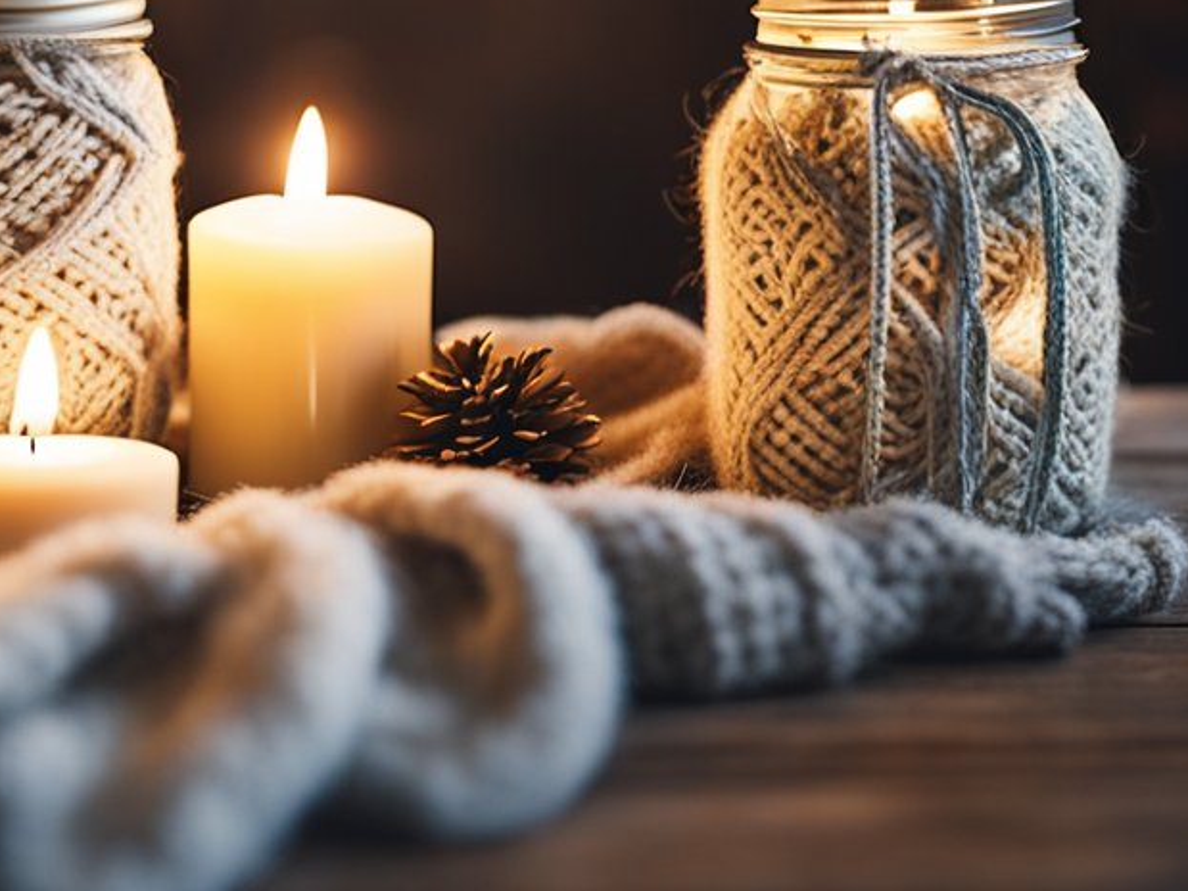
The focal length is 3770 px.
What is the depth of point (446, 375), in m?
0.895
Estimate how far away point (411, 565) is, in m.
0.792
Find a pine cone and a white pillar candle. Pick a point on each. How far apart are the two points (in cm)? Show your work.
Pine cone: pixel (498, 413), depth ≈ 88.4 cm
White pillar candle: pixel (302, 325), depth ≈ 89.5 cm
Gap in the image plane ≈ 5.0 cm
Depth gap = 89.5 - 88.4 = 1.1 cm
Total distance = √(gap in the image plane² + depth gap²) = √(5.0² + 1.1²) = 5.1 cm
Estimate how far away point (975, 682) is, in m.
0.803
